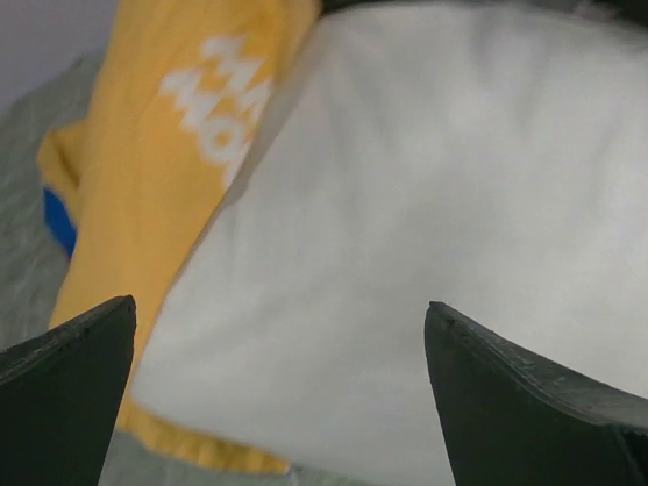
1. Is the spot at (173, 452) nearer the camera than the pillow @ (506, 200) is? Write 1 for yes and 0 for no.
0
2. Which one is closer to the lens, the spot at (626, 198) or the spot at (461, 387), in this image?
The spot at (461, 387)
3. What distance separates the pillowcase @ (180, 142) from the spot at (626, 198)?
Approx. 8.3 in
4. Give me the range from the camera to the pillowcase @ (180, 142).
Approx. 10.0 in
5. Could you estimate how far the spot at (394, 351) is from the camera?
Approx. 9.8 in
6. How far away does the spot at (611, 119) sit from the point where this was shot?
Approx. 9.3 in
